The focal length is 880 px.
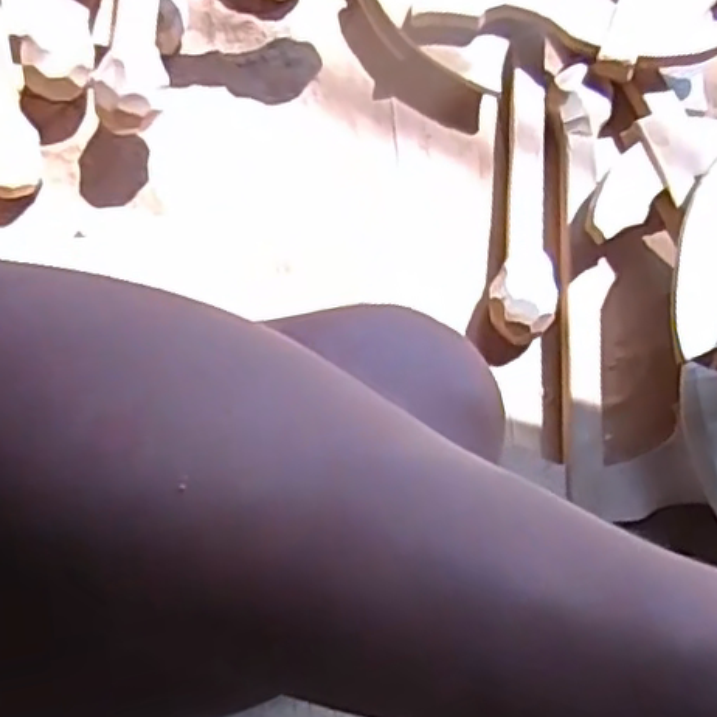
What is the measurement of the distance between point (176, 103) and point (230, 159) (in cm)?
6.4

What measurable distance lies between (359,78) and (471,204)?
146mm

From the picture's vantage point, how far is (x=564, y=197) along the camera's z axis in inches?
26.62

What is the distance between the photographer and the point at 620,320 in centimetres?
68.6

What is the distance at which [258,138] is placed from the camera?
75.8 centimetres

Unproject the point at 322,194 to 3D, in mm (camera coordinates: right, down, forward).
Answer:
(-29, -140, 765)

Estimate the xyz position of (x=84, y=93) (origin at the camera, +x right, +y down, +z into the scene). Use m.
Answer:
(-0.215, -0.211, 0.737)

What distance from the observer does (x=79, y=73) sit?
70.4 centimetres

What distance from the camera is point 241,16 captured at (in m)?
0.773

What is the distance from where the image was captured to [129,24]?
2.259ft

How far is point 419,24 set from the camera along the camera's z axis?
0.703m

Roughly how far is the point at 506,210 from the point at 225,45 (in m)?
0.287

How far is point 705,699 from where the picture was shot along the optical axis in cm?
14.3

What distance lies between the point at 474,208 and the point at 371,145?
0.101 meters

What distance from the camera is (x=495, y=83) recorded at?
27.92 inches

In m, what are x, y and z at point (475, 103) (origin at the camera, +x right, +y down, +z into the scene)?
(0.098, -0.210, 0.725)

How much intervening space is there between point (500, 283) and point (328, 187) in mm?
189

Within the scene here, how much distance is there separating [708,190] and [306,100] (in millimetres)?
338
